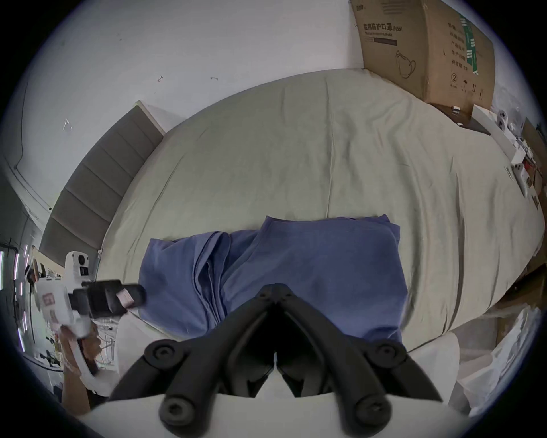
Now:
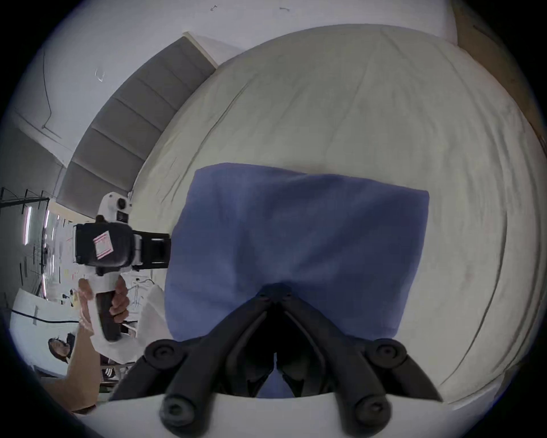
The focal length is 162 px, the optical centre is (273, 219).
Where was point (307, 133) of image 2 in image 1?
[200, 203]
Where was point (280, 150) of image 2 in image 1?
[187, 215]
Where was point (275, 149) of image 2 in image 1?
[185, 214]
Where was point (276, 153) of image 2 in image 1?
[186, 216]
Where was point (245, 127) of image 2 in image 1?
[173, 200]
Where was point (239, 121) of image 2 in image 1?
[171, 196]
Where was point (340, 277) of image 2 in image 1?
[205, 271]
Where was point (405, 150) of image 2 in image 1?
[244, 200]
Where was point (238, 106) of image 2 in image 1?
[171, 183]
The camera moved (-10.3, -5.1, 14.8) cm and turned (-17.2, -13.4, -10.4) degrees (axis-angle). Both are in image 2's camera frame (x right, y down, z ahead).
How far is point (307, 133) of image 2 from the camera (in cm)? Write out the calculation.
Same point in image 1: (200, 203)
Lens distortion: too large to triangulate
Estimated depth ≈ 17.3 cm
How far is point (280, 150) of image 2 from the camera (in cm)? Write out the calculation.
Same point in image 1: (187, 215)
Lens distortion: too large to triangulate
Estimated depth ≈ 18.2 cm
